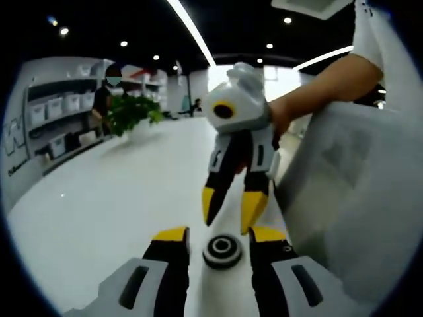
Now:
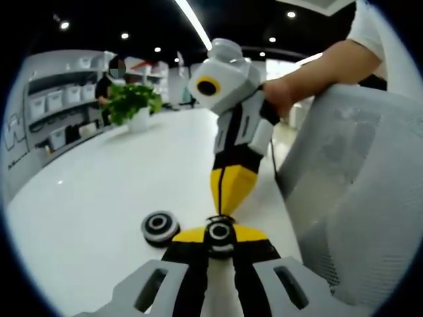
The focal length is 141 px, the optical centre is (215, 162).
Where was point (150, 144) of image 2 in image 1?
[152, 157]
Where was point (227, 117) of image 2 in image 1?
[227, 139]
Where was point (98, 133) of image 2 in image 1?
[98, 141]
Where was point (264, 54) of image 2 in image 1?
[261, 60]
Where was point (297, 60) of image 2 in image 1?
[294, 65]
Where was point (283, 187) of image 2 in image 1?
[283, 201]
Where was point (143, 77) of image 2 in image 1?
[142, 85]
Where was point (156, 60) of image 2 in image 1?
[154, 68]
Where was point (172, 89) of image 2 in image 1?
[171, 97]
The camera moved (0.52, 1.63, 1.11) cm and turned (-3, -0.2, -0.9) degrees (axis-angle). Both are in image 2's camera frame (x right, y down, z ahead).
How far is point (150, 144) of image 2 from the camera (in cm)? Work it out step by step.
Same point in image 1: (152, 157)
Lens distortion: too large to triangulate
Depth ≈ 44.6 cm
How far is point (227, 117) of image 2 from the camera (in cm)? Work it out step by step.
Same point in image 1: (227, 139)
Lens distortion: small
Without the rotation = (227, 139) rotated by (3, 0.2, 0.9) degrees = (228, 132)
Disparity in y = 132 - 117 = 15 px
Pixels from centre = 132 - 162 = -30 px
Depth = (focal length * move down - pixels from centre * move ahead) / disparity = (141 * 1.63 - (-30) * 1.11) / 15 = (229.83 - (-33.3)) / 15 = 263.13 / 15 = 17.5 cm
